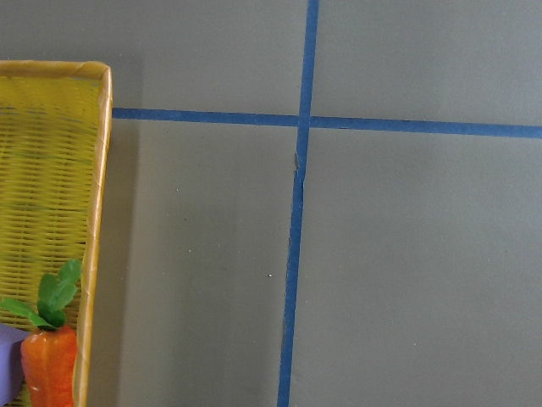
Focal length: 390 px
(1) Need depth of pixel [431, 130] from the camera. Round it.
Solution: The depth is 34 centimeters.
(2) What's the distance from my viewpoint to pixel [338, 55]? Round it.
Solution: Somewhere near 36 centimeters.
(3) Where along the depth axis is pixel [291, 324], counting from the camera? Round it.
Solution: It's 35 centimeters away.
(4) Are the camera and pixel [508, 269] separated by more than 60 centimeters? Yes or no?
Solution: no
(5) How far away from the viewer does pixel [275, 74] sit? Round it.
Solution: Pixel [275, 74] sits about 36 centimeters away.
